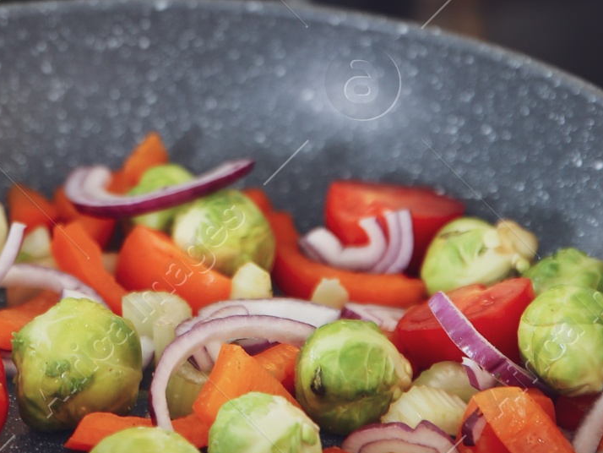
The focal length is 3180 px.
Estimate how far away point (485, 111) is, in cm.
81.0
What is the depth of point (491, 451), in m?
0.70
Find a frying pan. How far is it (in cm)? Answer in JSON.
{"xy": [38, 126], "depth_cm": 83.3}
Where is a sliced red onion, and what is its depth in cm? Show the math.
Position in the image: (155, 200)
Opposite edges: (68, 199), (248, 172)
Size in pixels = sqrt((248 - 68)**2 + (199 - 172)**2) = 182 px
True size ~ 4.5 cm
Distance from the camera = focal length * true size / size in pixels = 3180 * 4.5 / 182 = 78.6 cm
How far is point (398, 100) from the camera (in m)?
0.82
